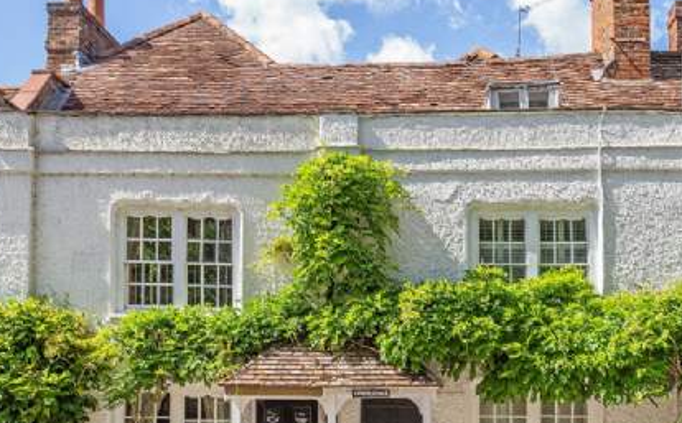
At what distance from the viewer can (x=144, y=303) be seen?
1408 cm

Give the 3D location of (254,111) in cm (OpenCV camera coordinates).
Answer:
(-136, -159, 1440)

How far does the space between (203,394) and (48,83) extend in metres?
6.11

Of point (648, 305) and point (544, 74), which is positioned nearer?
point (648, 305)

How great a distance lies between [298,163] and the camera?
46.2ft

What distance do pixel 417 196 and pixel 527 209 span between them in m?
1.73

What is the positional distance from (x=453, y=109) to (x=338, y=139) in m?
1.91

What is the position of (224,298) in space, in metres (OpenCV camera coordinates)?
(-1.80, 1.37, 14.01)

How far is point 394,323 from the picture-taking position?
12.3 m

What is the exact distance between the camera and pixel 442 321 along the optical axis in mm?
12094

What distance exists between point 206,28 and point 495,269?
28.7 feet

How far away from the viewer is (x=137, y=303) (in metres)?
14.1

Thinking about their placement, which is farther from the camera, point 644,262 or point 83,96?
point 83,96

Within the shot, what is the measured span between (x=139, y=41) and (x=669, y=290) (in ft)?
37.7

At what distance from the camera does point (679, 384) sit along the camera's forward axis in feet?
39.2

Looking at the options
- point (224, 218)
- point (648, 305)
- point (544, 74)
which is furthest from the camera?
point (544, 74)

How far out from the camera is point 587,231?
44.1 feet

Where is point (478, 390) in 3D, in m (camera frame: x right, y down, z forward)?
(1.93, 2.52, 12.26)

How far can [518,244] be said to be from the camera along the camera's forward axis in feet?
44.5

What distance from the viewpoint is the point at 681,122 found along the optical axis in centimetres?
1339

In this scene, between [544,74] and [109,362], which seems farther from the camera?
[544,74]

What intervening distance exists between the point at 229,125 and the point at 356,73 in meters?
3.63

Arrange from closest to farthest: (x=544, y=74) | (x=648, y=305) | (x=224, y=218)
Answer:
(x=648, y=305) → (x=224, y=218) → (x=544, y=74)
